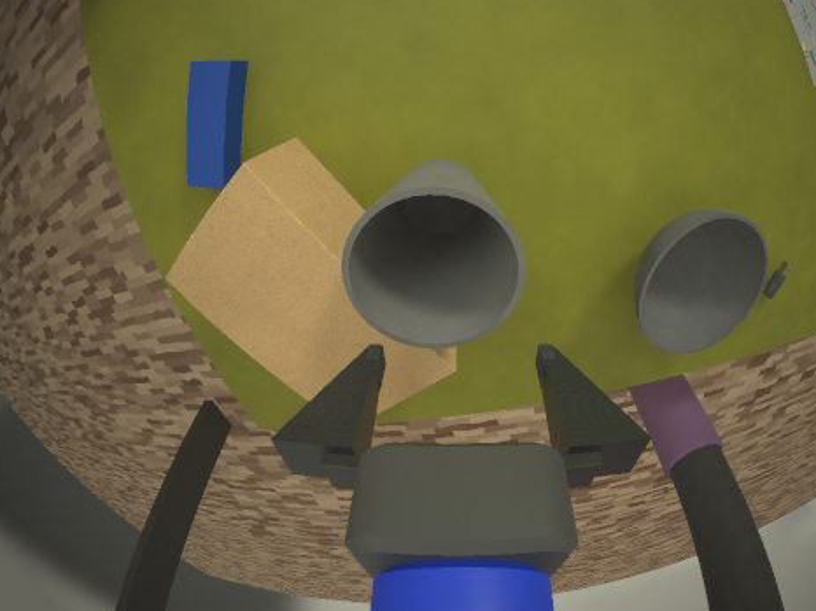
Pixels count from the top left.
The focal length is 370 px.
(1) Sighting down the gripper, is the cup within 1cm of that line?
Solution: Nope.
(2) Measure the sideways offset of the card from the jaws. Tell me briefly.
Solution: Roughly 27.3cm right.
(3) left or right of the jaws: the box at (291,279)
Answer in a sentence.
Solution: For the box at (291,279), it's left.
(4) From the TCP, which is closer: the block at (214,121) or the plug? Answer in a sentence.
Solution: Pretty sure it's the block.
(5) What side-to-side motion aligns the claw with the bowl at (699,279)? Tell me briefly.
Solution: 19.3cm right, more or less.
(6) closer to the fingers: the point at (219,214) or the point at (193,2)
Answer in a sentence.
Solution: The point at (219,214) is the nearer one.
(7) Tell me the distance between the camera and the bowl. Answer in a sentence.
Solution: I'd estimate 26.1cm.
